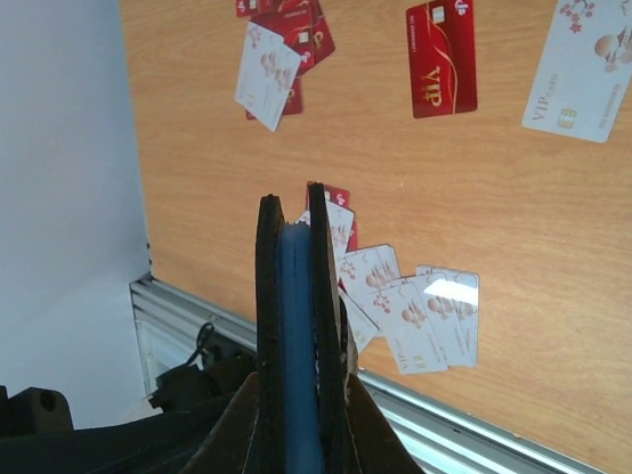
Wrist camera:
Question: Distance, point [6, 80] to point [62, 351] in centimeters? Answer in a sentence.
Answer: I'd say 41.9 cm.

Question: Distance, point [535, 49] to point [276, 177] in centimeters? Answer in a sentence.
Answer: I'd say 27.5 cm.

Question: Distance, point [503, 6] to point [169, 51] in centimeters? Answer in a sentence.
Answer: I'd say 41.3 cm.

